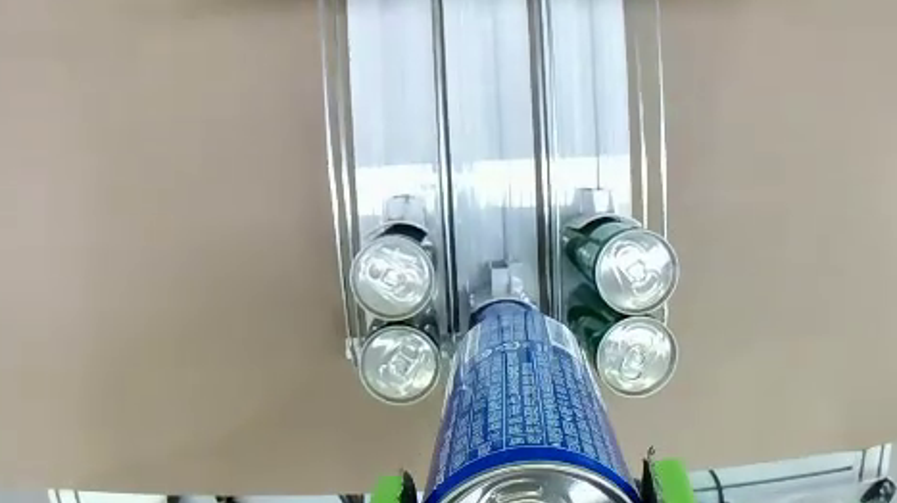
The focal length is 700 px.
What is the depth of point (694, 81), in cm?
52.2
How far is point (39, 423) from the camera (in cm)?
56.1
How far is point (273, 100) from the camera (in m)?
0.511
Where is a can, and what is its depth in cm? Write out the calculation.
Position in the image: (621, 258)
Edge pixels: (594, 285), (649, 231)
Apparent span = sqrt((649 - 594)^2 + (285 - 231)^2) = 77 px
Physical span ≈ 4.6 cm
Depth = focal length * physical span / apparent span = 700 * 4.6 / 77 = 41.8 cm
